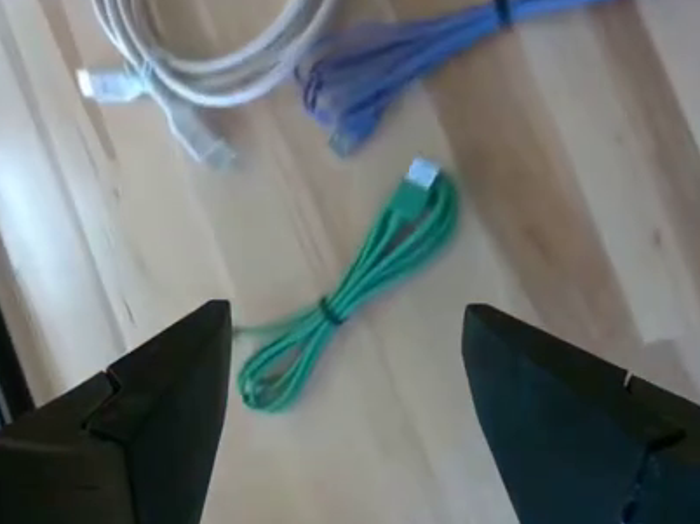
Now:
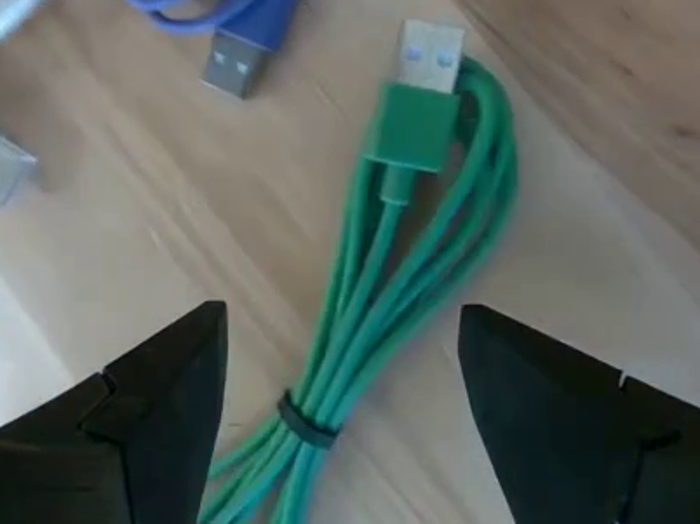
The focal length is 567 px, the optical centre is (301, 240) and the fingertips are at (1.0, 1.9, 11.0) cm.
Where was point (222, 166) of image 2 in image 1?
[323, 185]
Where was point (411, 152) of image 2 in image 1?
[405, 209]
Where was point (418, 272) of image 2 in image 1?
[394, 260]
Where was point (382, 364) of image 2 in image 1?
[369, 296]
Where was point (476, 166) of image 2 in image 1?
[430, 223]
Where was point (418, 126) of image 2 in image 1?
[409, 200]
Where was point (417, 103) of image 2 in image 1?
[411, 190]
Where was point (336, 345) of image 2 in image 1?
[352, 281]
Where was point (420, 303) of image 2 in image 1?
[393, 274]
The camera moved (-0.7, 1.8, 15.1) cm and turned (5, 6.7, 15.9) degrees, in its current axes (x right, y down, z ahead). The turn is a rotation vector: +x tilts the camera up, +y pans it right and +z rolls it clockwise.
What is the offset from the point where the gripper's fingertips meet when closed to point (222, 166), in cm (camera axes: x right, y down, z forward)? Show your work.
In image 1: (323, 185)
Lens distortion: small
With the camera's turn undone = (323, 185) rotated by (-5, -6.7, -15.9) degrees = (248, 239)
Disparity in y = 239 − 166 = 73 px
Pixels from centre = 239 − 240 = -1 px
Depth = (focal length × move down − pixels from centre × move ahead) / disparity = (567 × 1.8 − (-1) × 15.1) / 73 = (1020.6 − (-15.1)) / 73 = 1035.7 / 73 = 14.2 cm
Right of the camera = (x − centre x) × depth / focal length = (222 − 301) × 14.2 / 567 = -2.0 cm
Down from the camera = (y − centre y) × depth / focal length = (166 − 240) × 14.2 / 567 = -1.9 cm
From the fingertips = (right, down, depth) − fingertips = (-2.0, -1.9, 14.2) − (1.0, 1.9, 11.0) = (-3.0, -3.8, 3.2) cm
Would the fingertips close on that exact spot? no
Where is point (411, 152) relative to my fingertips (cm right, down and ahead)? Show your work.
In image 1: (405, 209)
Lens distortion: small
With the camera's turn undone = (405, 209) rotated by (-5, -6.7, -15.9) degrees = (333, 240)
Disparity in y = 240 − 152 = 88 px
Pixels from centre = 240 − 240 = 0 px
Depth = (focal length × move down − pixels from centre × move ahead) / disparity = (567 × 1.8 − 0 × 15.1) / 88 = (1020.6 − 0) / 88 = 1020.6 / 88 = 11.6 cm
Right of the camera = (x − centre x) × depth / focal length = (411 − 301) × 11.6 / 567 = 2.3 cm
Down from the camera = (y − centre y) × depth / focal length = (152 − 240) × 11.6 / 567 = -1.8 cm
From the fingertips = (right, down, depth) − fingertips = (2.3, -1.8, 11.6) − (1.0, 1.9, 11.0) = (1.3, -3.7, 0.6) cm
Would the fingertips close on that exact spot? no
